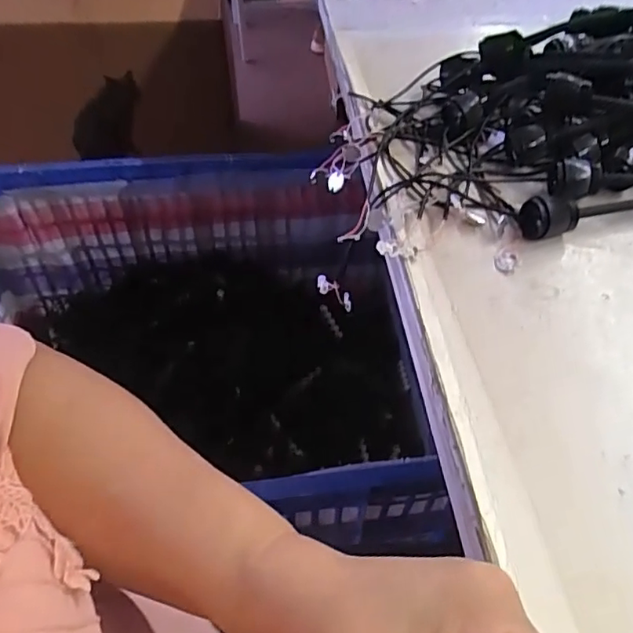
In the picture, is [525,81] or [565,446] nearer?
[565,446]

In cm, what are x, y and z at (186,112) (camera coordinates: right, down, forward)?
(-31.4, -49.4, 139.0)

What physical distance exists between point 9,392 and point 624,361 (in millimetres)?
318

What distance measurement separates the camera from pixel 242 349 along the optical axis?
1.025m

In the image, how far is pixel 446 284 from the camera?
351 mm

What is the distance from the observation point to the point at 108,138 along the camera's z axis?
1.477 meters

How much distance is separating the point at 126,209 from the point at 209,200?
0.148 meters

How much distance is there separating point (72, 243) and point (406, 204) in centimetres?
85.9

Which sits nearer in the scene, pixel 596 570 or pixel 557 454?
pixel 596 570

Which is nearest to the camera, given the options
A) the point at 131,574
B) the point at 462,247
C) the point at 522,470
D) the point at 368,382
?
the point at 131,574

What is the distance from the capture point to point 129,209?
1.037 metres

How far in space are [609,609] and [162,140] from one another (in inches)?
57.60

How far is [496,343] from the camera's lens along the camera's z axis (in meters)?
0.324

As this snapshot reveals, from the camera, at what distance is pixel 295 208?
1.065m

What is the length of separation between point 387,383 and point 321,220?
13.00 inches

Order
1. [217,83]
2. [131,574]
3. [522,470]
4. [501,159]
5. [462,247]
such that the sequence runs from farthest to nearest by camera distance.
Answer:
[217,83] > [501,159] > [462,247] > [522,470] > [131,574]

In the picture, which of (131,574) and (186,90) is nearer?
(131,574)

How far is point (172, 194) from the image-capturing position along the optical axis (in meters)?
1.043

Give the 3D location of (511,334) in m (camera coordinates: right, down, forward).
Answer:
(0.114, 0.010, 0.328)

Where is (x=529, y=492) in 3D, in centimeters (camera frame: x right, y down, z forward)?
(10.0, 8.3, 26.2)

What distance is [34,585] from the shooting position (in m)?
0.185

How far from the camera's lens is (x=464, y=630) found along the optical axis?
0.564 ft

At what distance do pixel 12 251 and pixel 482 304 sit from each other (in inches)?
38.08
